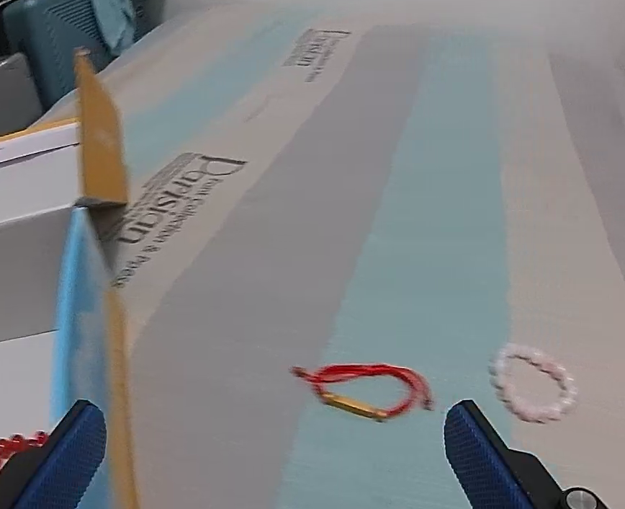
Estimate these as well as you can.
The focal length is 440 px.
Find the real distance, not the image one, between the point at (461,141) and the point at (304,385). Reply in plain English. The real-world distance between the point at (461,141) and the point at (304,385) is approximately 461 mm.
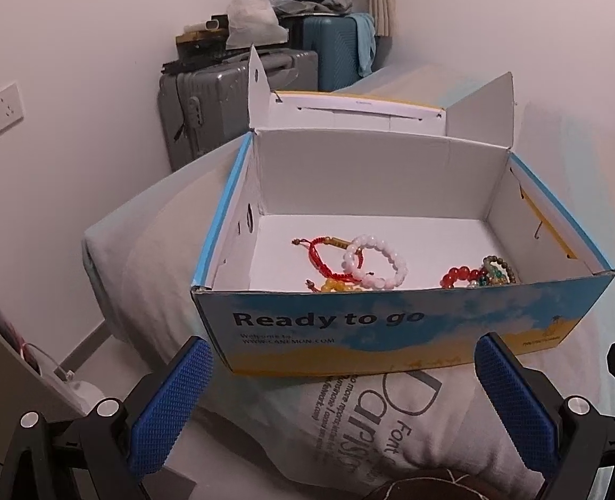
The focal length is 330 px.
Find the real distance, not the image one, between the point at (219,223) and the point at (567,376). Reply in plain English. The real-world distance between the point at (219,223) and the point at (567,376) is approximately 360 mm.
